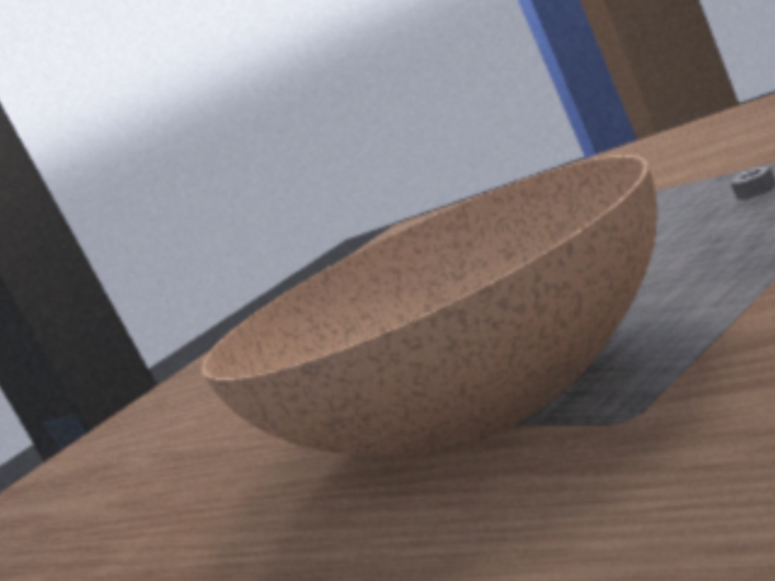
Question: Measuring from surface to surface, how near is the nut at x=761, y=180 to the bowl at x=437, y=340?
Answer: 108 mm

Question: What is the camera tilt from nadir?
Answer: 79 degrees

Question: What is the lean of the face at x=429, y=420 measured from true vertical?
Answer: 43 degrees

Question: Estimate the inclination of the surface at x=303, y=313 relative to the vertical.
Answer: 14 degrees

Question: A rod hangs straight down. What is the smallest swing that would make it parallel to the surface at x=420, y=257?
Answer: 18 degrees

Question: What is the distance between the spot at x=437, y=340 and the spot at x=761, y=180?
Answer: 273 mm

